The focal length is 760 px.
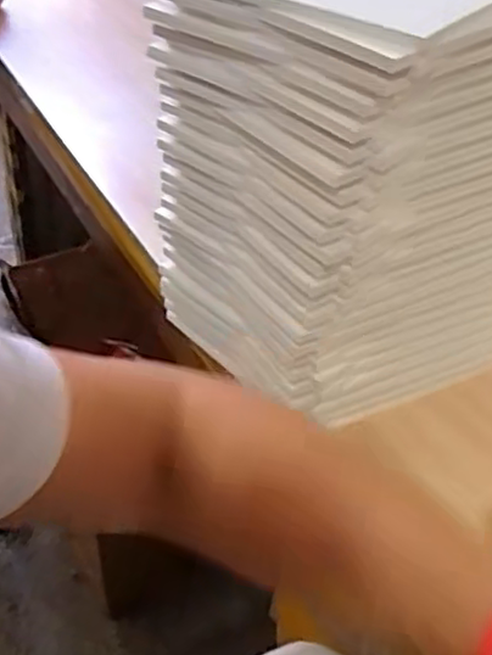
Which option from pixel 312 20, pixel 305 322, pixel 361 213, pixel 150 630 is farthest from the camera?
pixel 150 630

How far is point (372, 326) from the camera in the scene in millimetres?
546

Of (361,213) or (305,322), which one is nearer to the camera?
(361,213)

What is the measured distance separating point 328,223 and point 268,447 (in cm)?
15.6

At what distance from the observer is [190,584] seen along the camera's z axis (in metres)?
1.348

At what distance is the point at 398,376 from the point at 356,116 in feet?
0.849

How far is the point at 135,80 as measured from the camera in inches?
47.33

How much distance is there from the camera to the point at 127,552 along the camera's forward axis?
1378 mm

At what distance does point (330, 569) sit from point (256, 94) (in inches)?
10.77

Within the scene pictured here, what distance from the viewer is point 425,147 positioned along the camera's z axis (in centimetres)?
44.6

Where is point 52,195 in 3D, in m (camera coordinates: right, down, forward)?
(-0.437, -0.302, 1.737)

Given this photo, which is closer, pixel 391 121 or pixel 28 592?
pixel 391 121

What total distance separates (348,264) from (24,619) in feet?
3.698

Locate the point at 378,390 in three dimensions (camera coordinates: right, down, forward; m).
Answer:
(0.103, 0.048, 0.597)

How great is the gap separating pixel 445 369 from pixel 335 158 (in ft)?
0.875

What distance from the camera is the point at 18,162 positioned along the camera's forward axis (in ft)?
5.706

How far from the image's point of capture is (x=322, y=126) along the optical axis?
41.6cm

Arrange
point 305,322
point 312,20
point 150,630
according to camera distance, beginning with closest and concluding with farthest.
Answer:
point 312,20 < point 305,322 < point 150,630

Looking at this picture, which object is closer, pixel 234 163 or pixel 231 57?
pixel 231 57

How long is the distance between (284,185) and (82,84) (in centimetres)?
84.0

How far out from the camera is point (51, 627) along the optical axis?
1.358m

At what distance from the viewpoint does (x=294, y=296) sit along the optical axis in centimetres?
49.9

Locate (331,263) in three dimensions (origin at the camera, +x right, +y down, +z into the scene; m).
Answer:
(0.053, -0.039, 0.463)
